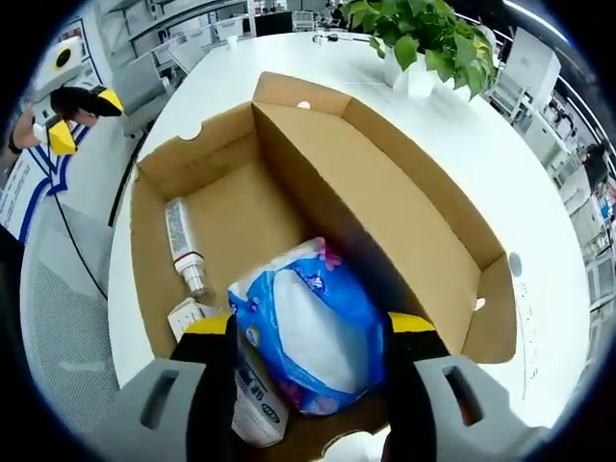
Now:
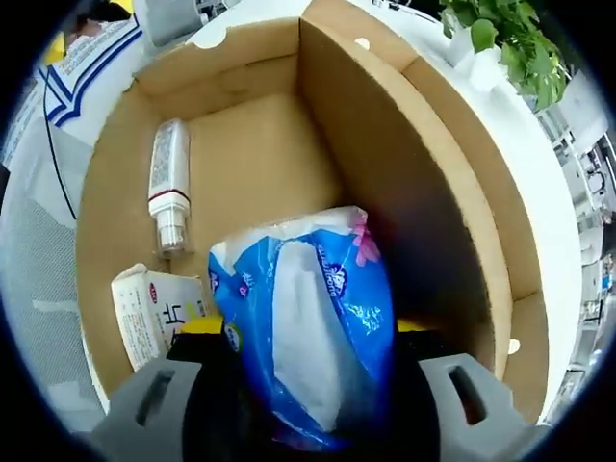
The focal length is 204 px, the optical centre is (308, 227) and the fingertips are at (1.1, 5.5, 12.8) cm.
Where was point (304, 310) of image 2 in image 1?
[297, 306]
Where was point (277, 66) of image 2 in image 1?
[244, 142]
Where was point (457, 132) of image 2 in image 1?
[394, 155]
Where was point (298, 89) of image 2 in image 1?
[263, 155]
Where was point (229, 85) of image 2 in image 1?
[212, 163]
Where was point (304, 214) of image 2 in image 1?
[284, 251]
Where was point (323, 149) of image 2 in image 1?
[289, 199]
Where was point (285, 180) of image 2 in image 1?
[267, 229]
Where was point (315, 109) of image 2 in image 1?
[277, 169]
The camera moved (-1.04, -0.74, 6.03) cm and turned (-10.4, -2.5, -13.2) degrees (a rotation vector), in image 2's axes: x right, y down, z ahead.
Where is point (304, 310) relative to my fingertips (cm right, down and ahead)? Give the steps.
In image 1: (297, 306)
Lens distortion: small
Without the rotation = (297, 306) rotated by (10.4, 2.5, 13.2) degrees = (293, 263)
Shift in y = 263 - 310 = -47 px
Pixels from centre = 263 - 227 = 36 px
Depth = (focal length * move down - pixels from centre * move ahead) / shift = (204 * (-0.74) - 36 * 6.03) / (-47) = (-150.96 - 217.08) / (-47) = -368.04 / (-47) = 7.8 cm
Right of the camera: about -0.2 cm
Down from the camera: about 3.4 cm
From the fingertips = (right, down, depth) - fingertips = (-0.2, 3.4, 7.8) - (1.1, 5.5, 12.8) = (-1.3, -2.1, -5.0) cm
Between the fingers? no
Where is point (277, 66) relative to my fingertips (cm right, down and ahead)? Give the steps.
In image 1: (244, 142)
Lens distortion: too large to triangulate
Depth: about 14.2 cm
Right of the camera: about -2.9 cm
Down from the camera: about -14.7 cm
From the fingertips = (right, down, depth) - fingertips = (-2.9, -14.7, 14.2) - (1.1, 5.5, 12.8) = (-4.0, -20.2, 1.4) cm
Between the fingers? no
